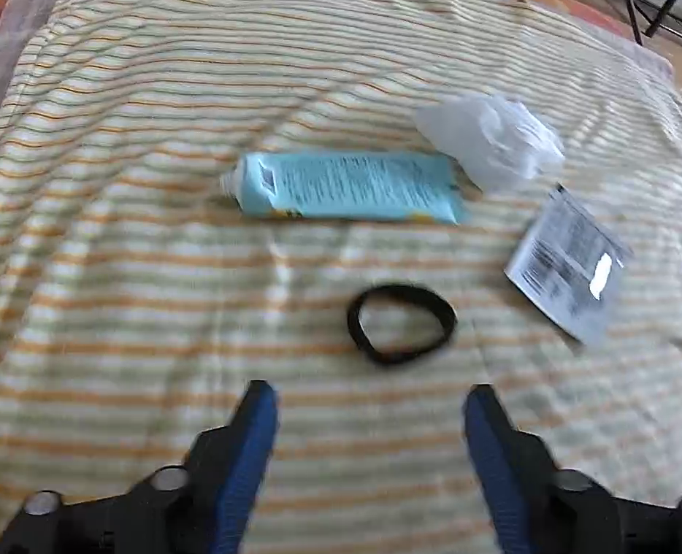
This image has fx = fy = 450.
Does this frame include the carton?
nope
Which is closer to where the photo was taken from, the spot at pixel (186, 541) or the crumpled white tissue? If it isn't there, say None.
the spot at pixel (186, 541)
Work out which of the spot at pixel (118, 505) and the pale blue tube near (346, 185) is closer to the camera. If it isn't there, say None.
the spot at pixel (118, 505)
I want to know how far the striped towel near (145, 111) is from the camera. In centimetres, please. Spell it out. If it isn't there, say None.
twenty centimetres
